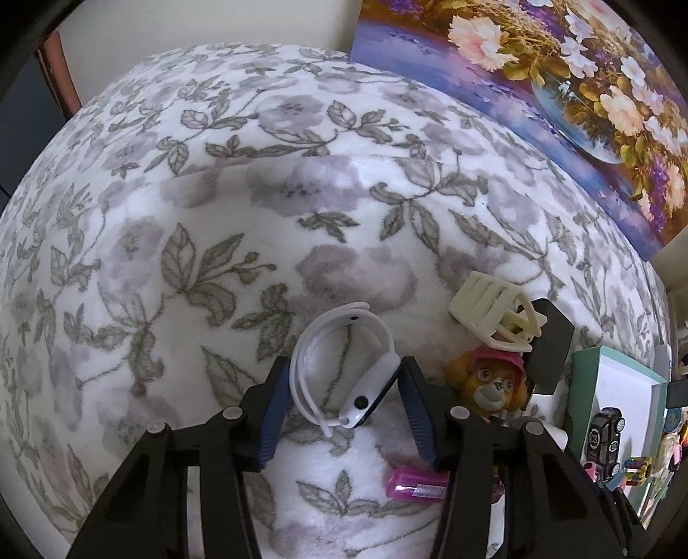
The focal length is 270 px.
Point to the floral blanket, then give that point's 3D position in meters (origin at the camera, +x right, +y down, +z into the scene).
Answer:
(215,241), at (-0.080, -0.034, 0.149)

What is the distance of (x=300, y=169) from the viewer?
159 millimetres

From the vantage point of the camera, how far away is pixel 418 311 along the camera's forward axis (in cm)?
14.9

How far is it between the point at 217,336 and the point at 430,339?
0.12m

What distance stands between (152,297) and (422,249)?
6.84 inches

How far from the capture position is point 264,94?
0.20 meters

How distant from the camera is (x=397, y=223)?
166 mm

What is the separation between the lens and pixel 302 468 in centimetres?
11.6

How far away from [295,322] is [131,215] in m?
0.15

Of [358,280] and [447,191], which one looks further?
[447,191]

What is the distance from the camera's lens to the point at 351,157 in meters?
0.16

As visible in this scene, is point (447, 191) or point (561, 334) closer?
point (561, 334)

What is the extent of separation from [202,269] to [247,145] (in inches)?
4.37

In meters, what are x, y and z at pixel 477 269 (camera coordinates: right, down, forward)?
(0.091, -0.018, 0.162)

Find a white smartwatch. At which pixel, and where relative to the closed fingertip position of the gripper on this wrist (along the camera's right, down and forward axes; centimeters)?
(370,389), offset (1.1, 0.3, -2.8)

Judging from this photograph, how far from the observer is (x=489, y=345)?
0.11 m

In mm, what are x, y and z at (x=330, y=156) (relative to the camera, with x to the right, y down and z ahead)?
(-8, -93, 160)

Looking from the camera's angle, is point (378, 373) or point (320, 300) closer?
point (378, 373)

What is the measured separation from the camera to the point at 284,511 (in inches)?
4.17
